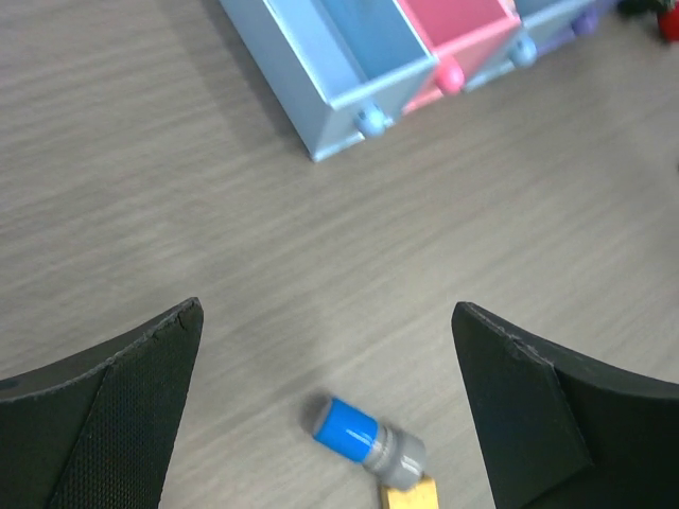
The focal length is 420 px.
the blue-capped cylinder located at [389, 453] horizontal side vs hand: Right
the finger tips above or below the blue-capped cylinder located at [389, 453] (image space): Above
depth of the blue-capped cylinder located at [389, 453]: 240 mm
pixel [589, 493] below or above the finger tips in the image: Below
